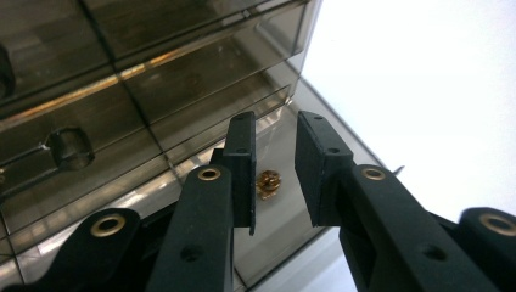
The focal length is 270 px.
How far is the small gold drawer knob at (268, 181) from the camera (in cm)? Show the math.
Real span ≈ 1.4 cm
Edge pixels: (268, 170), (268, 197)
Apparent span = 197 − 170 = 27 px
Depth = focal length × real span ÷ apparent span = 270 × 1.4 ÷ 27 = 14.0 cm
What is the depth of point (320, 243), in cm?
12.7
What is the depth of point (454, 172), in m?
0.151
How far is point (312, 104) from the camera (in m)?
0.165
